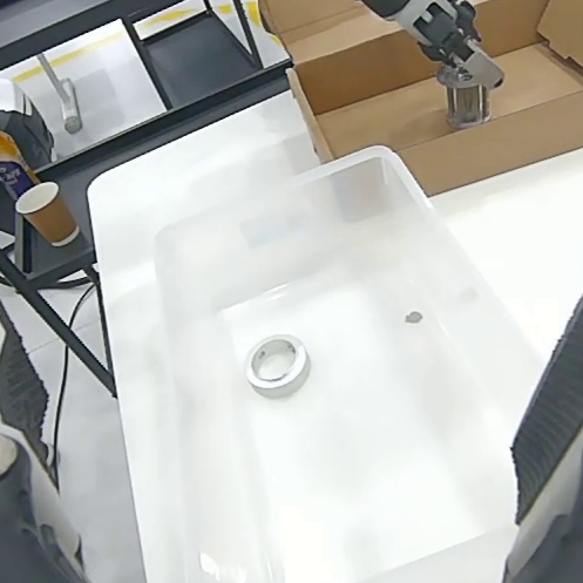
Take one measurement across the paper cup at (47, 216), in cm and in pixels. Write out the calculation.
Real span ≈ 11.9 cm
Edge pixels: (33, 187), (61, 244)
Span in pixels = √((61 − 33)² + (244 − 187)²) = 64 px
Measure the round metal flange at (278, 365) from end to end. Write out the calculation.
Real span ≈ 5.0 cm
Edge pixels: (278, 334), (278, 398)
Span in pixels = 398 − 334 = 64 px
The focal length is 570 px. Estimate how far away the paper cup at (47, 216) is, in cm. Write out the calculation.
Depth = focal length × real span ÷ span in pixels = 570 × 11.9 ÷ 64 = 106.0 cm
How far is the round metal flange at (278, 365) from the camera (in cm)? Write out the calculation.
Depth = focal length × real span ÷ span in pixels = 570 × 5.0 ÷ 64 = 44.5 cm
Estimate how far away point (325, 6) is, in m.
0.813
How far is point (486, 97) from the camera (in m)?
0.550
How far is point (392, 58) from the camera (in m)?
0.660
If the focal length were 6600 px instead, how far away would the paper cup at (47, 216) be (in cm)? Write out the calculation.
Depth = focal length × real span ÷ span in pixels = 6600 × 11.9 ÷ 64 = 1227.2 cm
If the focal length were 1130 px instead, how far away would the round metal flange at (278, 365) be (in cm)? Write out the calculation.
Depth = focal length × real span ÷ span in pixels = 1130 × 5.0 ÷ 64 = 88.3 cm
